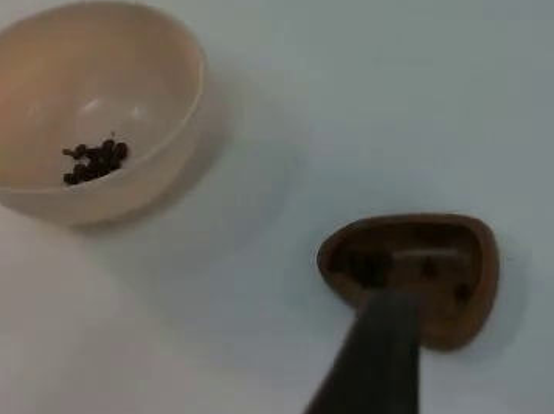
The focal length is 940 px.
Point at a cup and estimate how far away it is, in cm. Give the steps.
Location: (458, 275)
Edge pixels: (325, 282), (498, 282)
Apparent size = 498 - 325 = 173 px
Physical size: about 8.9 cm
Depth = focal length * physical size / apparent size = 940 * 8.9 / 173 = 48.4 cm
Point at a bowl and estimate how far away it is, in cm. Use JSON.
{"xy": [69, 87], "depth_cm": 58.5}
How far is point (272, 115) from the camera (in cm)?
58.9
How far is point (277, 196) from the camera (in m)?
0.55
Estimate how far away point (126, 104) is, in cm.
59.2
